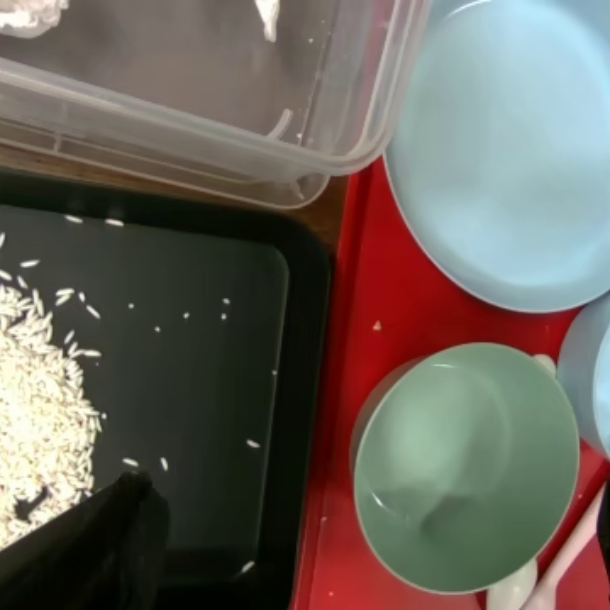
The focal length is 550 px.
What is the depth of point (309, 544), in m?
0.278
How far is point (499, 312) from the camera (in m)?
0.310
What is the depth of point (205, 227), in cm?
24.9
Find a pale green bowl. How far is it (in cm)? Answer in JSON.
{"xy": [468, 432], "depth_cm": 30.5}
